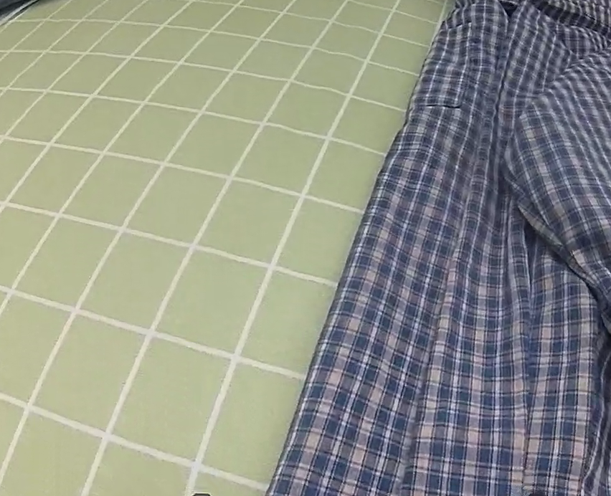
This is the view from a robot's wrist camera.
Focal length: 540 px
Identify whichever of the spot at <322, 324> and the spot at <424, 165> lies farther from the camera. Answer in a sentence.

Out of the spot at <322, 324> and the spot at <424, 165>, the one further from the camera is the spot at <424, 165>.

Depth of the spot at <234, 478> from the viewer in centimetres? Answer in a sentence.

The camera sees the spot at <234, 478> at a depth of 18 centimetres.

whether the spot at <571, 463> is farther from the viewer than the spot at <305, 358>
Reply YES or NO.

NO

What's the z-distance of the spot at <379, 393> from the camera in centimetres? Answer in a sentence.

The distance between the lens and the spot at <379, 393> is 20 centimetres.

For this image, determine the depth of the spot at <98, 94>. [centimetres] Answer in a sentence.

The distance from the camera to the spot at <98, 94> is 31 centimetres.

